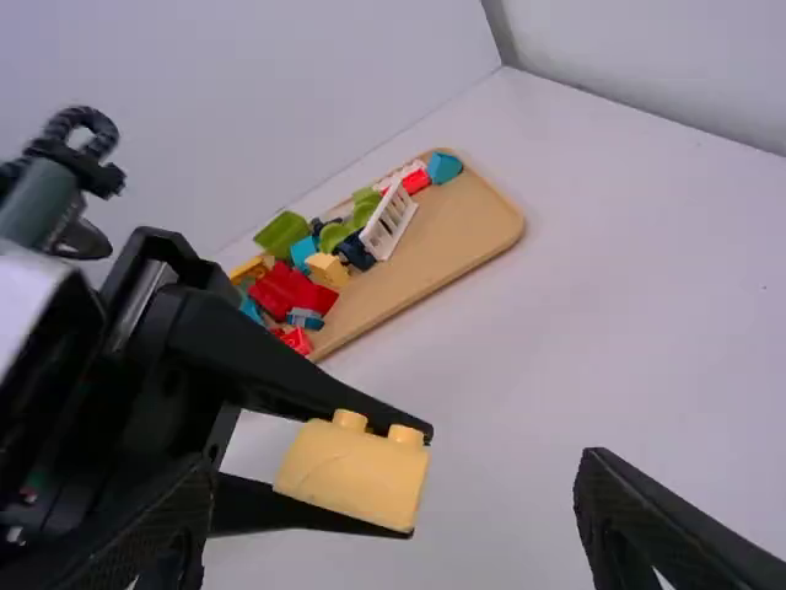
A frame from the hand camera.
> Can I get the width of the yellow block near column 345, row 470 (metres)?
I'd put it at 0.020 metres.
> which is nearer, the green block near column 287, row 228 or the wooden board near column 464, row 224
Going with the wooden board.
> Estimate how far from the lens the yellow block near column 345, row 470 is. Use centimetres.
Somewhere near 11.8 centimetres.
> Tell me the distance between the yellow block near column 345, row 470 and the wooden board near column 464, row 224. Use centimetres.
Roughly 43.3 centimetres.
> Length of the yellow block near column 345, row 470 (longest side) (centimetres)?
around 3.5 centimetres
